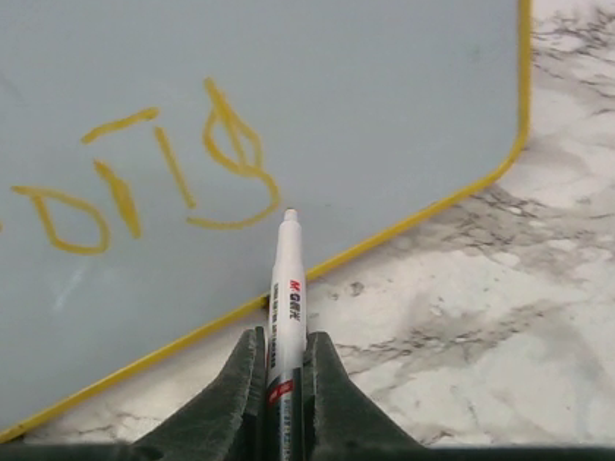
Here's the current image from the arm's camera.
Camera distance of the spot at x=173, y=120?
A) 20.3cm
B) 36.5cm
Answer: A)
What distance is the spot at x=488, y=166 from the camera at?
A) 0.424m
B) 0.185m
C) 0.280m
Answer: C)
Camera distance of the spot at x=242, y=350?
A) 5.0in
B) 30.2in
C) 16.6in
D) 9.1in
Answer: A)
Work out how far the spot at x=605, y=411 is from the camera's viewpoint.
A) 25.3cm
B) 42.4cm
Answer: A)
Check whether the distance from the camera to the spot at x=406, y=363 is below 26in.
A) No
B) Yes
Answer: B)
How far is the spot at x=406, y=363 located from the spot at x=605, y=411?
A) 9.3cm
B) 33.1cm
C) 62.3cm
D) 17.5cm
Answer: A)
